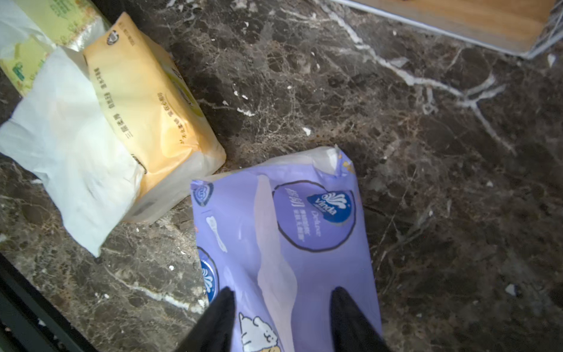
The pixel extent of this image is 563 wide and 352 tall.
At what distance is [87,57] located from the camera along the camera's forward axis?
0.489 ft

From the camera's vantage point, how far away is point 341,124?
0.168m

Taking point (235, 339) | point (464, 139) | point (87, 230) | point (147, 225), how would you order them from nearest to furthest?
point (235, 339) < point (87, 230) < point (464, 139) < point (147, 225)

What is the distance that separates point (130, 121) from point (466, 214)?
0.240m

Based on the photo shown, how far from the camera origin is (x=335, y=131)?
0.553 feet

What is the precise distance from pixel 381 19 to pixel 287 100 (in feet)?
0.332

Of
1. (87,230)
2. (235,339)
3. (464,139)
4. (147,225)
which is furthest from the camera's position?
(147,225)

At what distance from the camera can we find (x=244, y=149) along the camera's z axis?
0.586 ft

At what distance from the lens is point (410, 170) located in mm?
156

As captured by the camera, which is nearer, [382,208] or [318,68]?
[382,208]

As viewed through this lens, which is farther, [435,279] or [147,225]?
[147,225]

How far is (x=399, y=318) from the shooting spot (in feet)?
0.477

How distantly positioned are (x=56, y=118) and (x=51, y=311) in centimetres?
18.2

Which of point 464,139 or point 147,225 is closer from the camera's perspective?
point 464,139

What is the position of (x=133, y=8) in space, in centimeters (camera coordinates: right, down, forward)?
(-15.9, -16.7, 21.7)

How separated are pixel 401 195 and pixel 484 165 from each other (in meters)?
0.061

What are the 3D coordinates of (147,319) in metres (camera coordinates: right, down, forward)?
(-0.120, 0.120, 0.174)

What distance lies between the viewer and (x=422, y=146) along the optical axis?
0.514 ft

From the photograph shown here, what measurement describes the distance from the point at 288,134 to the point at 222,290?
127mm

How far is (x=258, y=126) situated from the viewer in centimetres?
17.9

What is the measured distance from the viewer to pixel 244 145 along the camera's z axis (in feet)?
0.588

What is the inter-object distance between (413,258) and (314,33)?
0.631ft

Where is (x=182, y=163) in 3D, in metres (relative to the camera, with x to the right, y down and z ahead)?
(-0.068, -0.008, 0.136)
